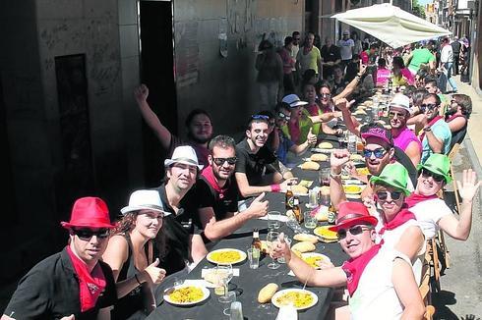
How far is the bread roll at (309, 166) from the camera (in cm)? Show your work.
Edges: (300, 165), (319, 165)
Real size ≈ 25.9 cm
Apparent size = 319 - 300 = 19 px
Focal length ≈ 560 px
Depth = focal length × real size / apparent size = 560 × 25.9 / 19 = 763.4 cm
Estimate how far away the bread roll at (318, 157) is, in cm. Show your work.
Edges: (309, 157), (328, 157)
Real size ≈ 26.6 cm
Apparent size = 328 - 309 = 19 px
Depth = focal length × real size / apparent size = 560 × 26.6 / 19 = 784.0 cm
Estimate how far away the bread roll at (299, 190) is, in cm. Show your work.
Edges: (291, 189), (308, 189)
Real size ≈ 19.7 cm
Apparent size = 308 - 291 = 17 px
Depth = focal length × real size / apparent size = 560 × 19.7 / 17 = 648.9 cm
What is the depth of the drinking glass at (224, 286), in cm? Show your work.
Edges: (224, 265), (223, 303)
Real size ≈ 28.3 cm
Apparent size = √((224 - 223)² + (303 - 265)²) = 38 px
Depth = focal length × real size / apparent size = 560 × 28.3 / 38 = 417.1 cm
